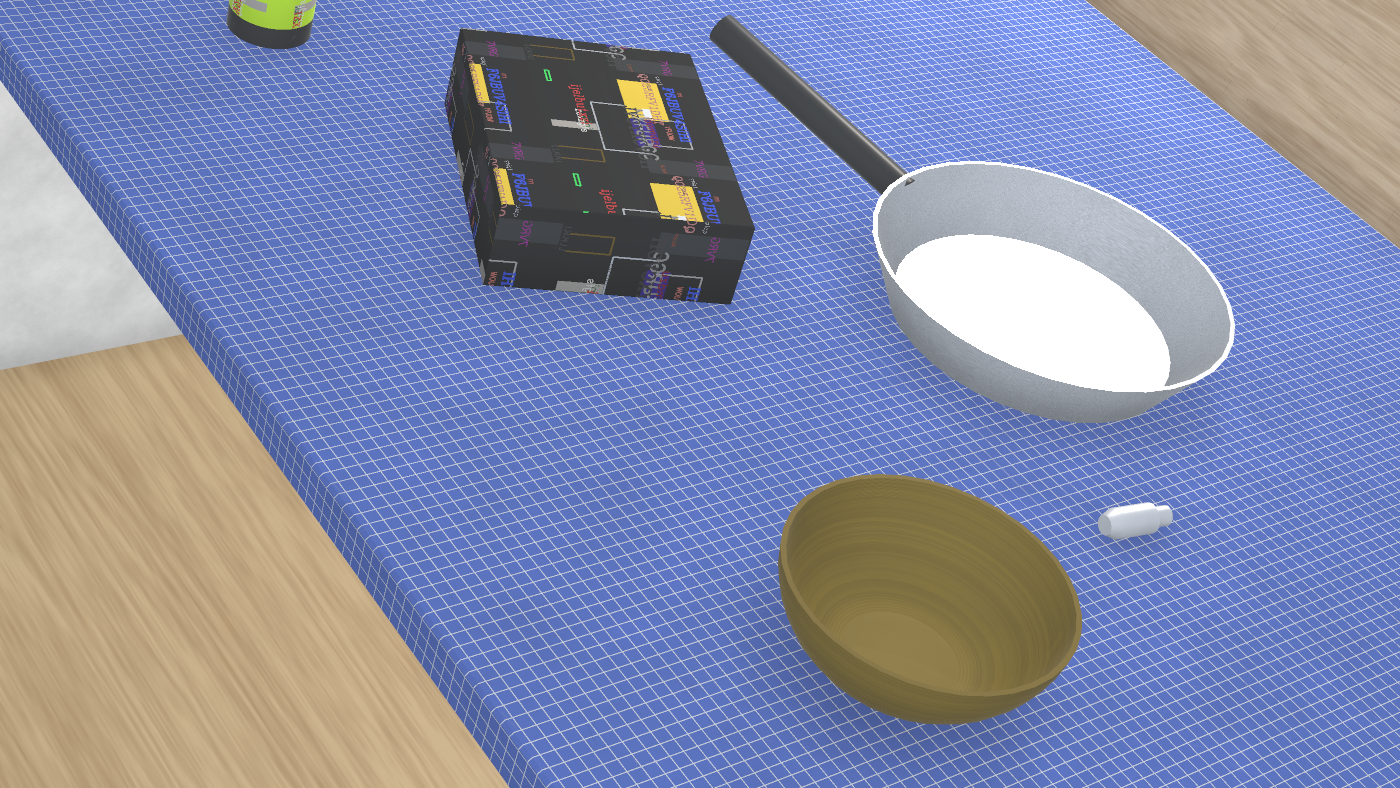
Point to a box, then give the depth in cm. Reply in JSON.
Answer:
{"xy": [594, 169], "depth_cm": 135.5}

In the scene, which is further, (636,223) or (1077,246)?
(1077,246)

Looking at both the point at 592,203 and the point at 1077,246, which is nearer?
the point at 592,203

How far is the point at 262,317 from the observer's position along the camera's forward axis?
4.139 ft

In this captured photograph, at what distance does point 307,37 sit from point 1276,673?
74.3 centimetres

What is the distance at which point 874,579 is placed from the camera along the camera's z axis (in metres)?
1.202

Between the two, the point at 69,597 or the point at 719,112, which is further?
the point at 69,597

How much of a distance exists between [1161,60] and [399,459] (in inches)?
33.72

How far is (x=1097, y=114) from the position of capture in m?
1.702

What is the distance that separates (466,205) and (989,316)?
0.339 m

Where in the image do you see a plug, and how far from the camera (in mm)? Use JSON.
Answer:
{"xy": [1134, 520], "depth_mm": 1291}

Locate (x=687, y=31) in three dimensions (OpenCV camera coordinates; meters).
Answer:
(-0.009, -0.264, 1.642)

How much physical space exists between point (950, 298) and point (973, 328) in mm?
31

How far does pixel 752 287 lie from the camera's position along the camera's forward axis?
1406 mm

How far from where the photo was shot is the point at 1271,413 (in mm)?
1443

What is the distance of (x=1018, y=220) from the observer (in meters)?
1.521

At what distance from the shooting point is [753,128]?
5.111 ft

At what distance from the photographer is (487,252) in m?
1.330

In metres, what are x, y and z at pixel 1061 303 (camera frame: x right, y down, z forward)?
(0.236, -0.059, 1.474)
